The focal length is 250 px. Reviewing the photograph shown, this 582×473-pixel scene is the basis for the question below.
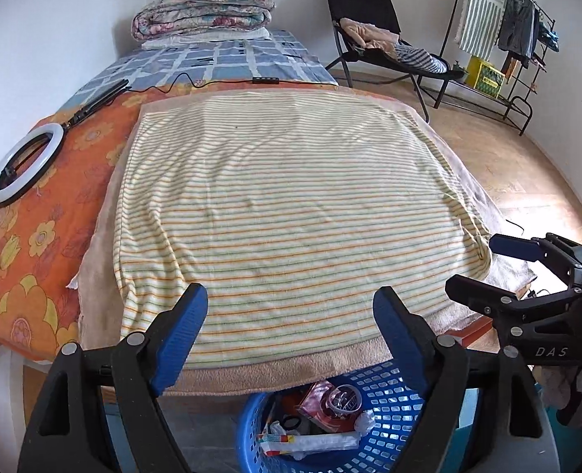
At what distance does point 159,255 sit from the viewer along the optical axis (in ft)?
0.788

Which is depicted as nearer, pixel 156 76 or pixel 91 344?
pixel 91 344

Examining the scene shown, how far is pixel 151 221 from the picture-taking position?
262mm

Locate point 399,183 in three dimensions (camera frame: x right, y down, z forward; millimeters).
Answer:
(168, -80, 361)

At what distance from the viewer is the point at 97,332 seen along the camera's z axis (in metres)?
0.185

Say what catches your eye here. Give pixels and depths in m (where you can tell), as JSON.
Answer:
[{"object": "striped blanket", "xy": [295, 217], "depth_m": 0.295}, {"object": "blue basket", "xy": [373, 468]}]

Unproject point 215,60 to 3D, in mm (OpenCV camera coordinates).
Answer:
(-274, -636, 732)

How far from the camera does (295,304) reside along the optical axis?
23.8 cm

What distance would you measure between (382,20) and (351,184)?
1.642 metres

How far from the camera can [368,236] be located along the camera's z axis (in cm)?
29.1

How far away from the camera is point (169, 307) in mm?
215

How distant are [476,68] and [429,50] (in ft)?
1.406

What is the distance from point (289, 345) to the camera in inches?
8.33

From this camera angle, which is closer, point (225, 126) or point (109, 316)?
point (109, 316)

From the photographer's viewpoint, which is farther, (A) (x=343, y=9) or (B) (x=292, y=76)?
(A) (x=343, y=9)

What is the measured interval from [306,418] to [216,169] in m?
0.448

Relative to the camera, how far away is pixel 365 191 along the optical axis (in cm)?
33.7

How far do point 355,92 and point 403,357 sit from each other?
2.318 ft
